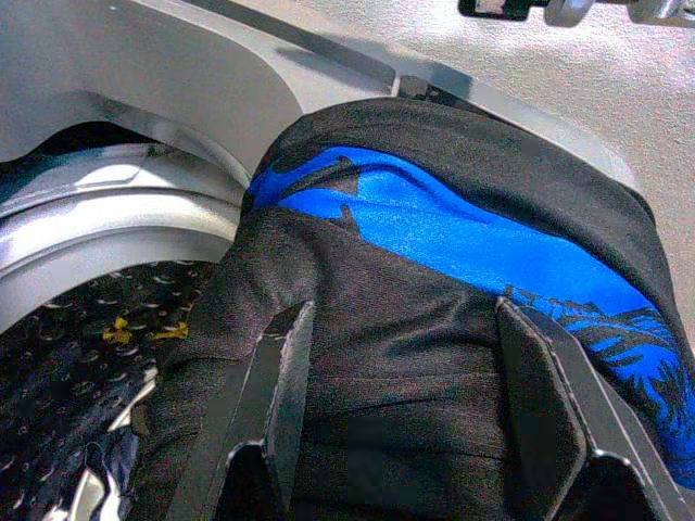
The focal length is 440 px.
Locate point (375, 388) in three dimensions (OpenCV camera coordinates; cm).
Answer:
(0.6, 3.1, 10.5)

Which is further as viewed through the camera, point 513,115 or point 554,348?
point 513,115

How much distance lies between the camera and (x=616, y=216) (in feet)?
0.47

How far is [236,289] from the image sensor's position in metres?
0.13

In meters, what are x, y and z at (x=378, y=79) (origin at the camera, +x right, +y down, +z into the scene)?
(0.011, -0.077, 0.188)

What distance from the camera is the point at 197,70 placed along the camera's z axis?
0.23m

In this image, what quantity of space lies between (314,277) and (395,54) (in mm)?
115

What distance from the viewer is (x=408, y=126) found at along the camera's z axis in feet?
0.50

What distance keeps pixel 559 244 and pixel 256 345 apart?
9.2 centimetres

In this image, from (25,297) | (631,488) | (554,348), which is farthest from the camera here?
(25,297)

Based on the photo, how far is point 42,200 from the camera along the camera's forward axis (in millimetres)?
331

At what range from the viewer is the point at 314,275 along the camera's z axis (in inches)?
4.88

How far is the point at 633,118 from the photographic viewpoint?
20.19 inches

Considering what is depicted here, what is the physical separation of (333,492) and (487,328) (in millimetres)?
54

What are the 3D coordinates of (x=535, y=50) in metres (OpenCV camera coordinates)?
(0.214, -0.242, 0.508)

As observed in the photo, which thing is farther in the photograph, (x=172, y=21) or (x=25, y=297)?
(x=25, y=297)

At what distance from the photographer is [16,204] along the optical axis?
324 mm

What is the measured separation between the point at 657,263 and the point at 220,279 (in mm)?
140

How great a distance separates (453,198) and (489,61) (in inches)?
19.12

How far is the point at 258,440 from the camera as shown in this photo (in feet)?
0.22

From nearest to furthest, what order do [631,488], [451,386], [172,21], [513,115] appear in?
[631,488], [451,386], [513,115], [172,21]
